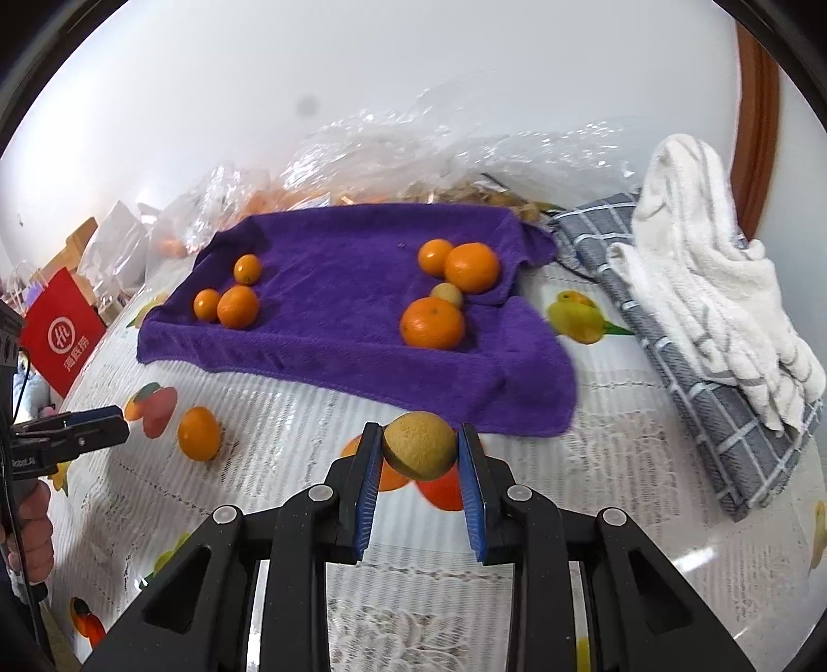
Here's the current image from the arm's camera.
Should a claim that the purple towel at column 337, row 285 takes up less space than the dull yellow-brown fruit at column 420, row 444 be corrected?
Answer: Yes.
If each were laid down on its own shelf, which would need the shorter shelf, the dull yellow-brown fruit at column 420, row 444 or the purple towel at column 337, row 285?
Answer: The dull yellow-brown fruit.
